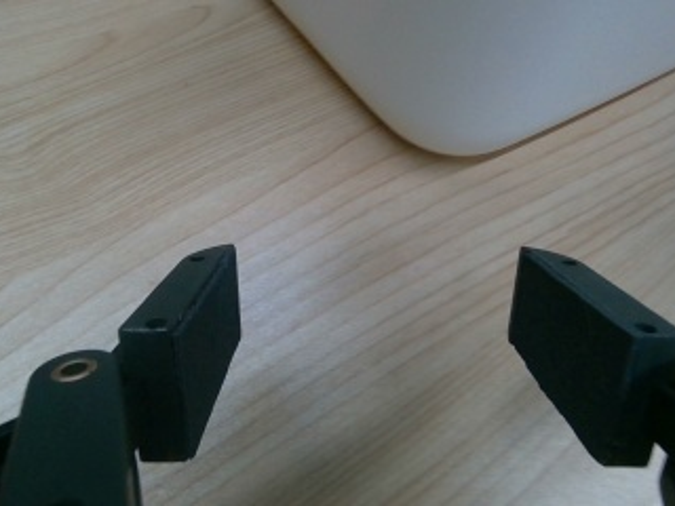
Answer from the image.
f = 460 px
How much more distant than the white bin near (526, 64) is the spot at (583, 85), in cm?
2.2 centimeters
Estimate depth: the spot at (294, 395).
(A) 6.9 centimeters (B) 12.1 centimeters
(B)
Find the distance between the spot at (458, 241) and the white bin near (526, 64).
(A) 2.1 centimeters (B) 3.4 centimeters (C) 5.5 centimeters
(C)
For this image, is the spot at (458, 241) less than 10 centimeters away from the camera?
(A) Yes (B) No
(B)
